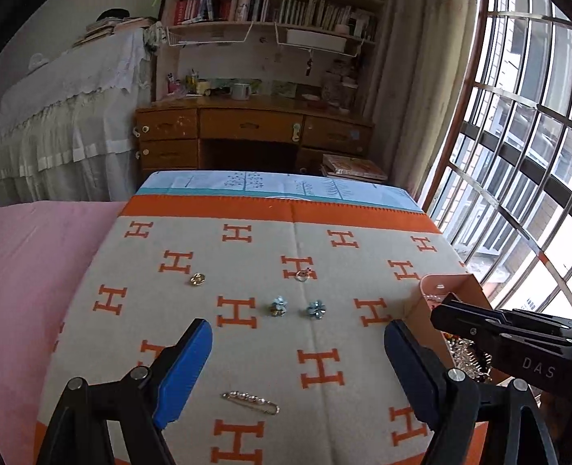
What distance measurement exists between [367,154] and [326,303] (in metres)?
1.085

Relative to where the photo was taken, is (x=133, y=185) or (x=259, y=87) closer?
(x=133, y=185)

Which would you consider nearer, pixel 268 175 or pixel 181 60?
pixel 268 175

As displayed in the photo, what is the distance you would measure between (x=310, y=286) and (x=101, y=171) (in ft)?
4.291

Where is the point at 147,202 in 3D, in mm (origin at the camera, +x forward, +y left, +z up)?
(439, 272, 64)

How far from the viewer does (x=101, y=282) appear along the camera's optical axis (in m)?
0.276

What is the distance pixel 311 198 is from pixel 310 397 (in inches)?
15.29

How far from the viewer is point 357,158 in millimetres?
1199

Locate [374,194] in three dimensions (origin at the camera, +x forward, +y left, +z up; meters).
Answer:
(0.579, -0.215, 0.095)

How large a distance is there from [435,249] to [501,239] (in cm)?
52.5

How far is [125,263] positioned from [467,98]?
120.2 centimetres

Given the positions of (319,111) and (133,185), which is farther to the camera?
(133,185)

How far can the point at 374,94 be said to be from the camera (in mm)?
1128

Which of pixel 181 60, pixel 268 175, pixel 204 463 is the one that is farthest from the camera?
pixel 181 60

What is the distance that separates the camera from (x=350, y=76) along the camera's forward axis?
130.8 cm

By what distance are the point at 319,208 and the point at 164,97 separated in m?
1.321

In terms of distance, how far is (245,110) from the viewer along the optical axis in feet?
3.448

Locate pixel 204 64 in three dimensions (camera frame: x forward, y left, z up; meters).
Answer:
(1.300, 0.535, 1.100)

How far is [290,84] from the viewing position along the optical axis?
4.701ft

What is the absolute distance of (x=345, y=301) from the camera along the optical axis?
1.011 feet

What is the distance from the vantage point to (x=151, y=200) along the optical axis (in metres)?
0.446

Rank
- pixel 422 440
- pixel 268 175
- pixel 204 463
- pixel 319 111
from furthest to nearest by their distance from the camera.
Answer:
pixel 319 111
pixel 268 175
pixel 422 440
pixel 204 463

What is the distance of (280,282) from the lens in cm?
32.2
